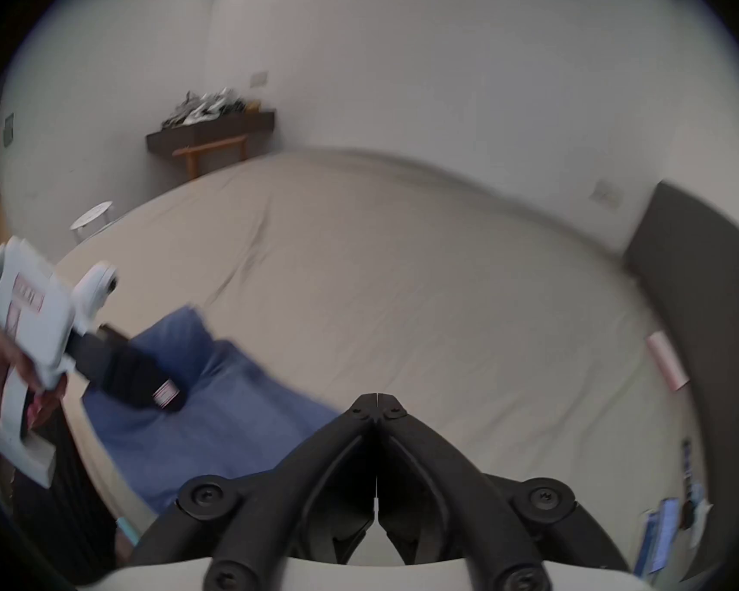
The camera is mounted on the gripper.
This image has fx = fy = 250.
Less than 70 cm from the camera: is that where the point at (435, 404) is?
Yep
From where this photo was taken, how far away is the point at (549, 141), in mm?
781
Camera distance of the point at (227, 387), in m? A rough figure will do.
0.25
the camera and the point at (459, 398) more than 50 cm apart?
Nope
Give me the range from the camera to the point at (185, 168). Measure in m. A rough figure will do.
1.59
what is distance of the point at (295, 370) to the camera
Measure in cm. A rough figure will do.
29
